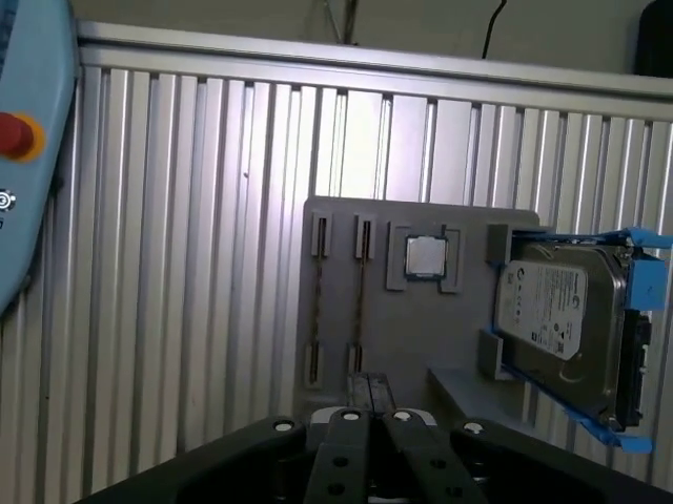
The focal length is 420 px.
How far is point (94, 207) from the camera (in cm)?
35.1
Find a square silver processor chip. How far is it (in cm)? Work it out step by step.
Pixel: (424, 255)
Endpoints: (425, 236), (425, 277)
Apparent size = 277 - 236 = 41 px
True size ≈ 3.4 cm
Distance = focal length * true size / apparent size = 420 * 3.4 / 41 = 34.8 cm
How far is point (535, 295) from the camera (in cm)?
29.7
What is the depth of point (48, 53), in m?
0.312
